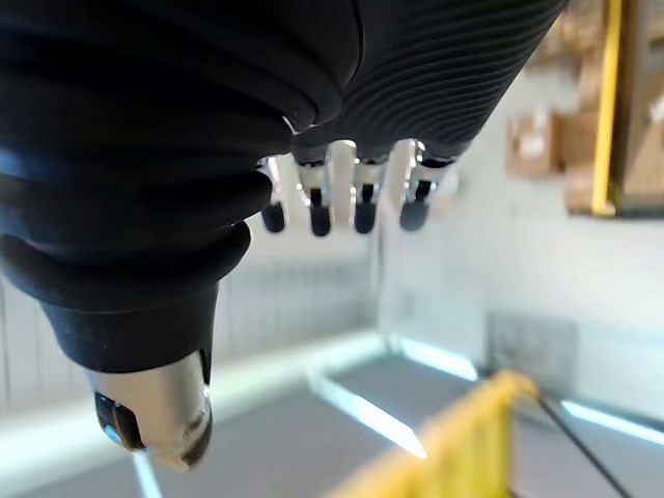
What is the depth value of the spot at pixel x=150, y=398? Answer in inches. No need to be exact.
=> roughly 3 in
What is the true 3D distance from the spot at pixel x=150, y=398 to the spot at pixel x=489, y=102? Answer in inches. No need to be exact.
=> roughly 5 in
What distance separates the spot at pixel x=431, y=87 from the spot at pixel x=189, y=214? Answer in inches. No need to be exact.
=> roughly 3 in
